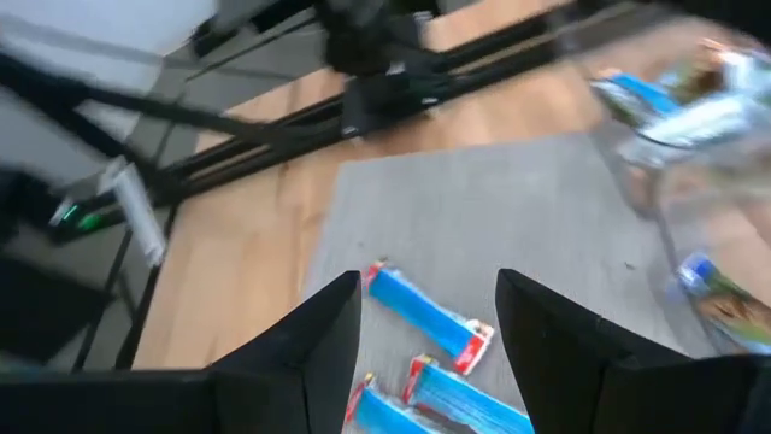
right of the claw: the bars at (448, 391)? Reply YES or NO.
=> YES
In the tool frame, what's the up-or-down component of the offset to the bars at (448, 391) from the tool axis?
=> Down: 17.0 cm
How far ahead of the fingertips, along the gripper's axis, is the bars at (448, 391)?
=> 13.4 cm
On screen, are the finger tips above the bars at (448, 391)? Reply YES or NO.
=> YES
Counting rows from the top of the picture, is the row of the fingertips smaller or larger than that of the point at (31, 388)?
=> Smaller
